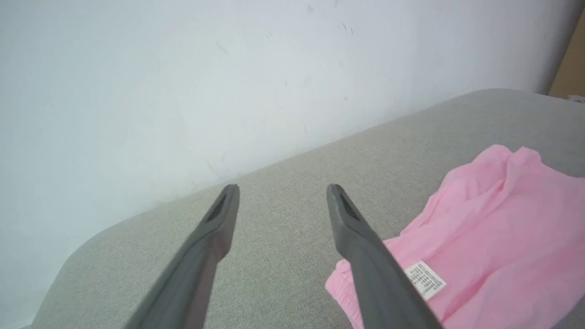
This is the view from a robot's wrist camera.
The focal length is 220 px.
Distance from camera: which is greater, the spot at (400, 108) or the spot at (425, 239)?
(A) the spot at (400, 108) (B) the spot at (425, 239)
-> (A)
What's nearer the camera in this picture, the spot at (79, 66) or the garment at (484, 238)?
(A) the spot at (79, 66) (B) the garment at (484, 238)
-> (B)
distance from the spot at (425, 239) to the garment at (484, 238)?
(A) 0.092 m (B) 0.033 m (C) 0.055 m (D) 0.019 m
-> (C)
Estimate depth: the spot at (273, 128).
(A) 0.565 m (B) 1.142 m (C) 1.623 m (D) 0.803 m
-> (A)
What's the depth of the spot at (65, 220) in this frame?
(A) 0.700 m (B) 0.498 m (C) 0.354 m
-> (B)
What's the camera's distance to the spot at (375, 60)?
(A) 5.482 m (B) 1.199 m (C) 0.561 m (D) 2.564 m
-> (C)
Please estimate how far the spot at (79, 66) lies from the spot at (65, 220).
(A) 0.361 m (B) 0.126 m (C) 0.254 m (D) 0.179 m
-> (A)
